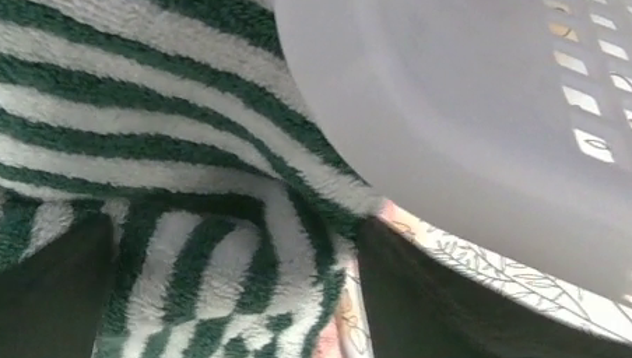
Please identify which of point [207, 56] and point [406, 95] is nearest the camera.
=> Point [406, 95].
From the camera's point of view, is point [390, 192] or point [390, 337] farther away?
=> Point [390, 337].
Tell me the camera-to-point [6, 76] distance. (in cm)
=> Approximately 10.5 cm.
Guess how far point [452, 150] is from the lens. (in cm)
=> Approximately 8.6 cm.
